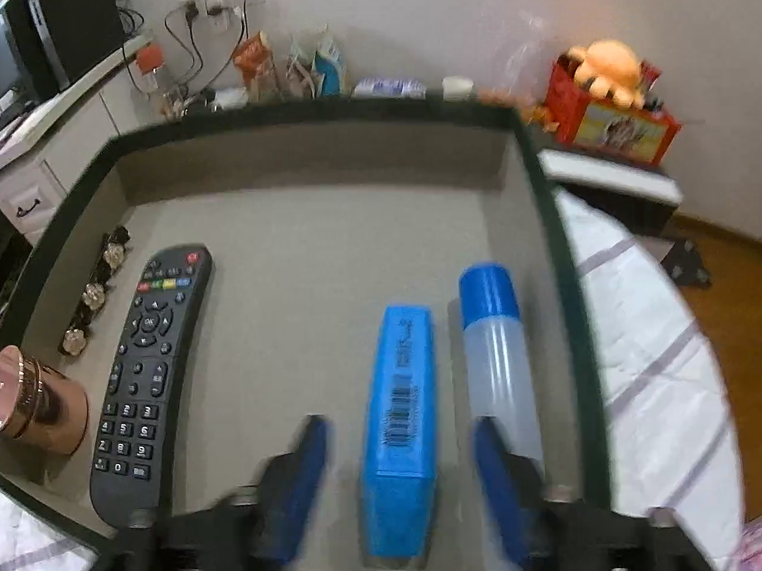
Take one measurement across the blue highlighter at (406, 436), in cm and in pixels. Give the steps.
Real size ≈ 2.6 cm
Edges: (365, 435), (435, 437)
Size in the image = √((435 − 365)² + (437 − 435)²) = 70 px
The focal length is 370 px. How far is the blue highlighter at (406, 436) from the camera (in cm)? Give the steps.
Distance = focal length × real size ÷ size in the image = 370 × 2.6 ÷ 70 = 13.7 cm
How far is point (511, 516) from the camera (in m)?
0.076
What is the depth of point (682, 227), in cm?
120.3
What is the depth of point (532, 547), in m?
0.064
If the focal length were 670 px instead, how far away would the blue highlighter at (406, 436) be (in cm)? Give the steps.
Distance = focal length × real size ÷ size in the image = 670 × 2.6 ÷ 70 = 24.9 cm
